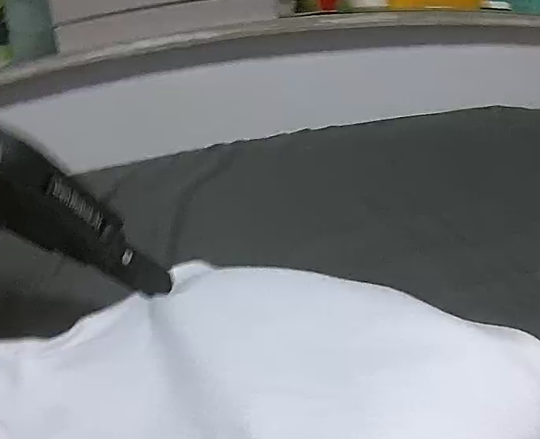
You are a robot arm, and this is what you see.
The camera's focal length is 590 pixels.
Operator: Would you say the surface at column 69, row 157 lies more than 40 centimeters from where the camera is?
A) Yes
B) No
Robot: A)
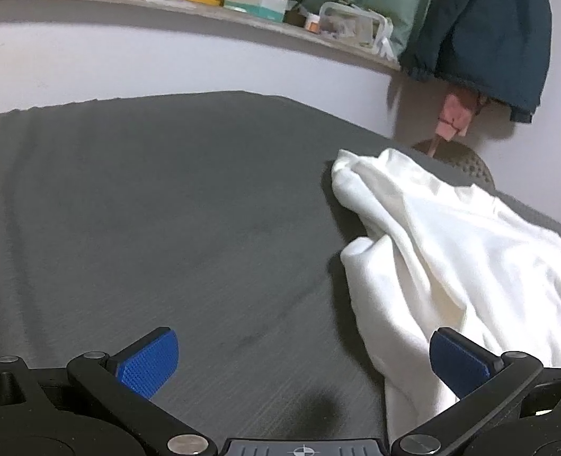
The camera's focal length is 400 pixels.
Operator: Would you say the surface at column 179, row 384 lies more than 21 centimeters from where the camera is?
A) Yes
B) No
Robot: B)
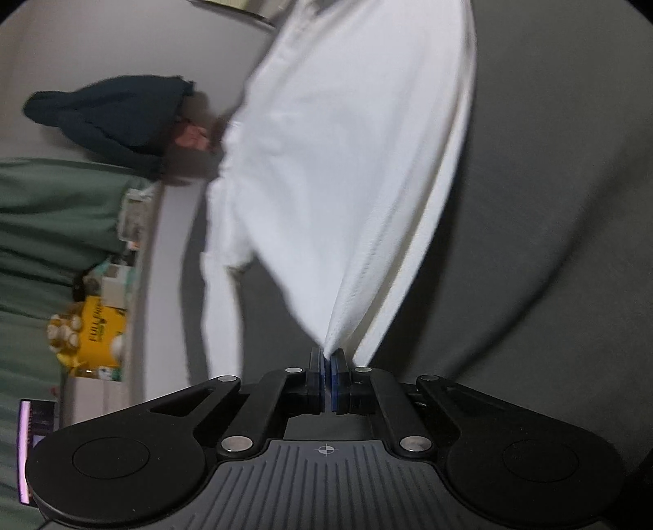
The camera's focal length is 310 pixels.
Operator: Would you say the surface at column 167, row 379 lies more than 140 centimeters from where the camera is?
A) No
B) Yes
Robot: A)
